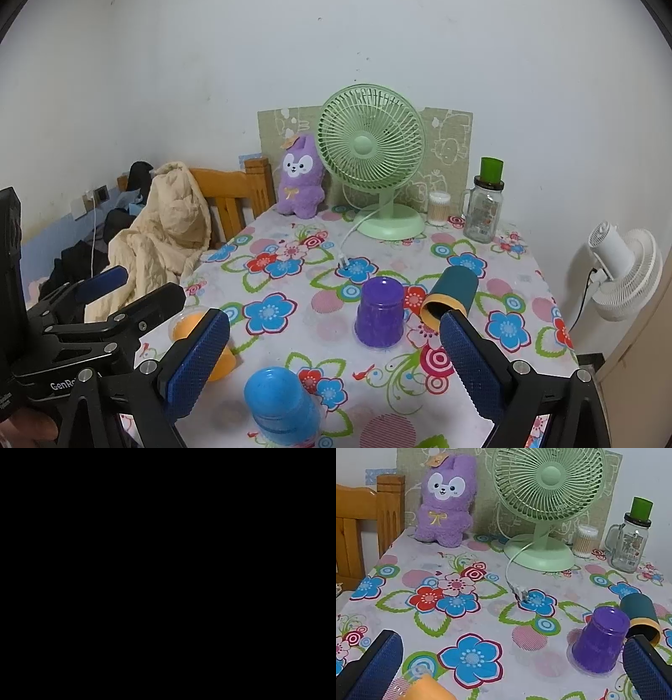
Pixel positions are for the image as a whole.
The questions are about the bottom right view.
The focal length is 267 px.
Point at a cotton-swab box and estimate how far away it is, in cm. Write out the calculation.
Pixel: (586, 541)
Edges: (572, 540), (599, 543)
Span in the image = √((599 − 572)² + (543 − 540)²) = 27 px
Actual span ≈ 7.1 cm
Distance = focal length × actual span ÷ span in the image = 267 × 7.1 ÷ 27 = 70.2 cm
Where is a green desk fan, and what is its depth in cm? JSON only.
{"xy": [547, 488], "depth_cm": 46.7}
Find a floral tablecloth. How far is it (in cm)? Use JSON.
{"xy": [465, 592], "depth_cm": 46.6}
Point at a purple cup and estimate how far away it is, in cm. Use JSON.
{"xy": [599, 640], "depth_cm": 31.0}
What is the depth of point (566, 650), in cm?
36.8
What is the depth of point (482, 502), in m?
0.692
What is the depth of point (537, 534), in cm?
61.9
